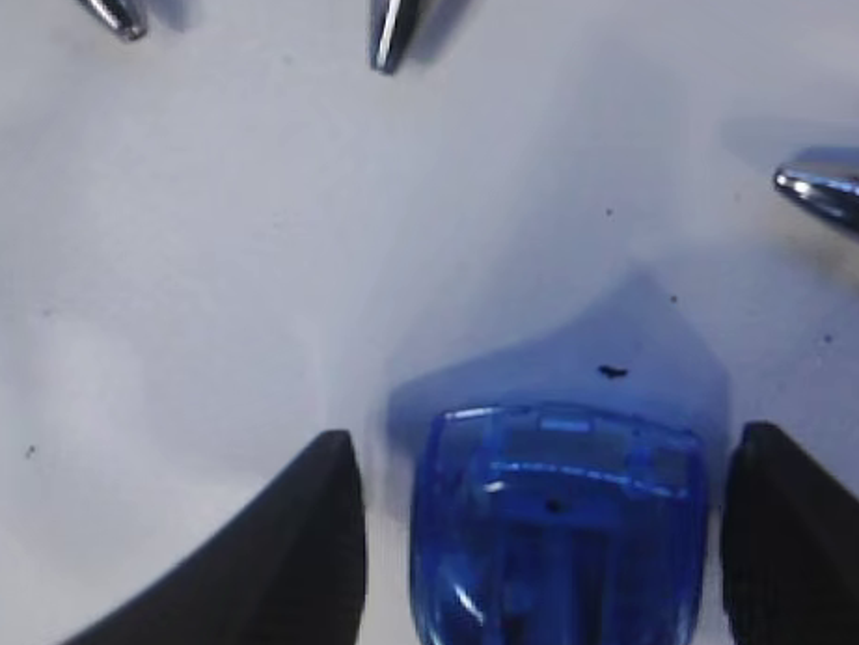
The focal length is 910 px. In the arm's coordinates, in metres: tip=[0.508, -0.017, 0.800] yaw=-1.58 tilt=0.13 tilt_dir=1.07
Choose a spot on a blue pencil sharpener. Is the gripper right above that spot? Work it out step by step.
Blue pencil sharpener: pixel (561, 565)
Spot straight below the gripper: (536, 452)
Offset right in the picture: about 0.004 m
Offset up in the picture: about -0.009 m
Picture right, in the arm's axes = (cos(yaw), sin(yaw)) = (cos(-1.58), sin(-1.58)) = (-0.009, -1.000)
Picture up, in the arm's axes = (-sin(yaw), cos(yaw)) = (1.000, -0.009)
Move = offset right * picture right + offset up * picture up = 0.004 * (-0.009, -1.000) + (-0.009) * (1.000, -0.009) = (-0.009, -0.004) m
Goal = tip + move = (0.508, -0.017) + (-0.009, -0.004) = (0.499, -0.021) m
Length of the move = sqrt((-0.009)^2 + (-0.004)^2) = 0.010 m
Lined up (within 0.02 m)? 0.010 < 0.02, so yes
